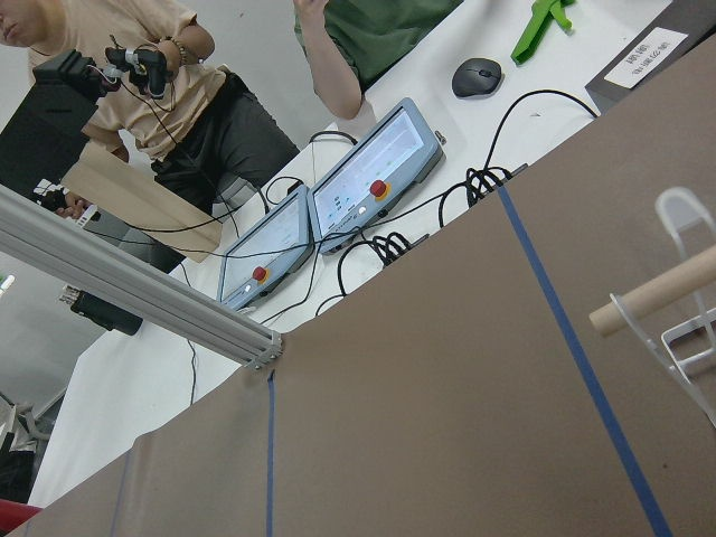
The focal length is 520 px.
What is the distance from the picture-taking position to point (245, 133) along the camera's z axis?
1553mm

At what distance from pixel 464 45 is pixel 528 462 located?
0.85 metres

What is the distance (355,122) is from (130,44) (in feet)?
2.50

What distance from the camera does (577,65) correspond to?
76.7 cm

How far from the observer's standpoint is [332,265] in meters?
0.96

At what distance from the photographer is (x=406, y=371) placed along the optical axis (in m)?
0.56

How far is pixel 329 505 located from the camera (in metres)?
0.55

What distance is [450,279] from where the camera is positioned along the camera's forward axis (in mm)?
586

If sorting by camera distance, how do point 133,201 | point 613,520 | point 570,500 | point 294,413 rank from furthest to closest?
point 133,201, point 294,413, point 570,500, point 613,520

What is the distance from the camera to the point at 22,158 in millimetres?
1175

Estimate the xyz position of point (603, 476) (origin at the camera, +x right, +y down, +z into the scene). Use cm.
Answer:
(17.9, 15.3, 37.8)

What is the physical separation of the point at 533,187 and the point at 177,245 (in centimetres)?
106.7

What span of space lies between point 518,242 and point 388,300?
6.96 inches

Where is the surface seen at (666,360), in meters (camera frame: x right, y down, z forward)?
(0.228, 0.070, 0.383)

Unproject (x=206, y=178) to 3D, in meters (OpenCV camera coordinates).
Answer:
(-0.491, -0.284, 1.662)

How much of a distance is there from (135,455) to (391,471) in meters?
0.58

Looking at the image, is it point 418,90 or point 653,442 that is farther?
point 418,90

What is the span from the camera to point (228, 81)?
65.77 inches

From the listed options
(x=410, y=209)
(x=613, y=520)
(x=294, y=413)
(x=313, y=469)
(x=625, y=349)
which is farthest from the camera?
(x=410, y=209)

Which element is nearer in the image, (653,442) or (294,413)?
(653,442)

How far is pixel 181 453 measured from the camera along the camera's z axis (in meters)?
0.81

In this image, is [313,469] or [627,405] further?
[313,469]

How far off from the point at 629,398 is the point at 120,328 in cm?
143.0
